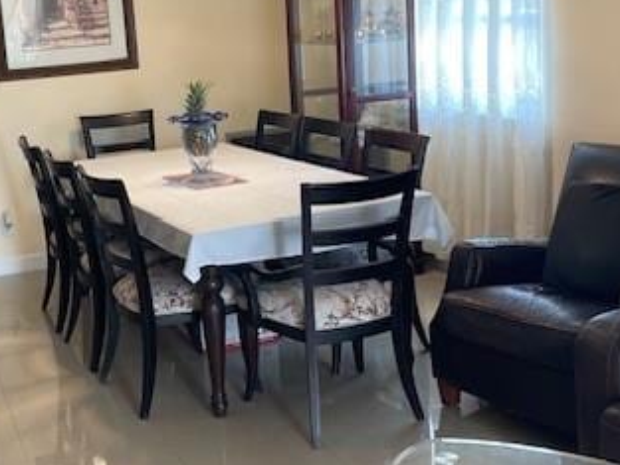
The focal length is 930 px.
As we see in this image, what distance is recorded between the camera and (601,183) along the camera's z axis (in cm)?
360

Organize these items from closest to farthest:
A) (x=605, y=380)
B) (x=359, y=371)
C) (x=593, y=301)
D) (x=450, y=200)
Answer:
1. (x=605, y=380)
2. (x=593, y=301)
3. (x=359, y=371)
4. (x=450, y=200)

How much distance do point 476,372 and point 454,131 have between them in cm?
187

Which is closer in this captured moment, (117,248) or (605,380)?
(605,380)

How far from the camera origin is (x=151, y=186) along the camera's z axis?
4.08 meters

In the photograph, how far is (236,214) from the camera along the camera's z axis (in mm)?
3460

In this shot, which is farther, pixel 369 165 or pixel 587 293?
pixel 369 165

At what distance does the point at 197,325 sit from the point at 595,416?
1.71 meters

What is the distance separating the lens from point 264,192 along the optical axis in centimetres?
381

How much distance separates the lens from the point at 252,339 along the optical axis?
3583mm

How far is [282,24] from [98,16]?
127 centimetres

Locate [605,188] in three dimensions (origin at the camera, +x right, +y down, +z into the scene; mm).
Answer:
(1051, -165, 3506)

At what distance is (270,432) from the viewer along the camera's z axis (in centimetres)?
342

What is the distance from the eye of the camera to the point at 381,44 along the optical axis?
203 inches

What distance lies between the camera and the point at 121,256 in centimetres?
367

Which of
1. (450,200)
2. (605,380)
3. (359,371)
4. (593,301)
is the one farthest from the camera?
(450,200)

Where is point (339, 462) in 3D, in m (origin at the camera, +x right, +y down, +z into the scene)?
(0.09, 0.75, 3.21)

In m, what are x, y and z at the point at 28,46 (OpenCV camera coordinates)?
(-1.68, -1.11, 5.36)

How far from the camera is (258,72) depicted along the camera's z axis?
20.1 feet

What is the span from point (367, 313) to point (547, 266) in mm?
687

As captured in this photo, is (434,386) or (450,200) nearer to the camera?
(434,386)

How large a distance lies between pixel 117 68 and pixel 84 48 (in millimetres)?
245

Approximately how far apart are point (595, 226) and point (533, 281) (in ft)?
1.06
